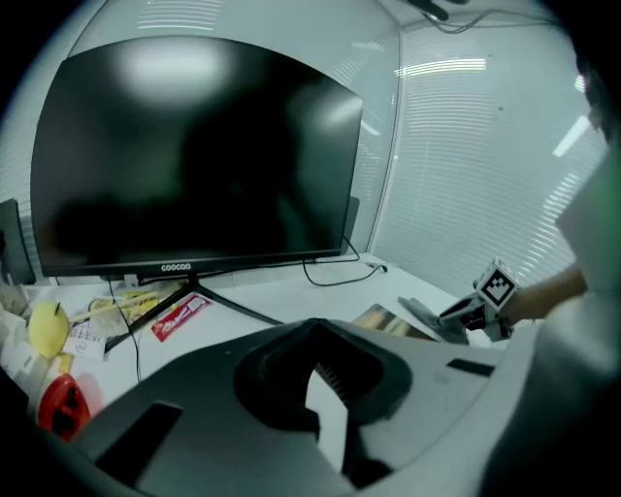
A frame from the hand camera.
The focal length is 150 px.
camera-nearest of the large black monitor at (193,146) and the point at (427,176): The large black monitor at (193,146).
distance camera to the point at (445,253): 486 mm.
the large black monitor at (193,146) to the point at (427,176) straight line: 787 mm.
